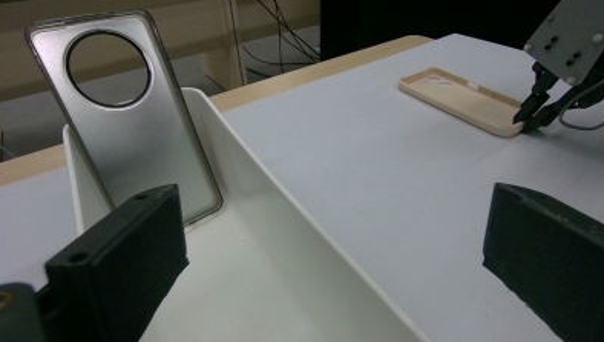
Query: How far from the camera would you say the tray @ (313,243) is, in cm?
Result: 15.7 centimeters.
Query: Please estimate how far the tray @ (313,243) lies from the grey metallic phone case @ (129,111). Report lengths in cm.
Result: 17.6 centimeters.
Query: Could you figure out which of the grey metallic phone case @ (129,111) and the spot at (178,247) is farther away?
Result: The grey metallic phone case @ (129,111).
Query: need distance the spot at (178,247) to the spot at (86,134)
Report lengths in cm.
Result: 18.5 centimeters.
Query: What distance is there between the spot at (373,42) and the spot at (132,178), in cm?
Result: 143.4 centimeters.
Query: What's the camera's distance to the spot at (284,48), in cm?
Result: 208.5 centimeters.
Query: Say the depth of the spot at (224,20). Report lengths in cm.
Result: 160.6 centimeters.
Query: What's the range from the camera to the spot at (71,195), in cm?
Result: 32.0 centimeters.
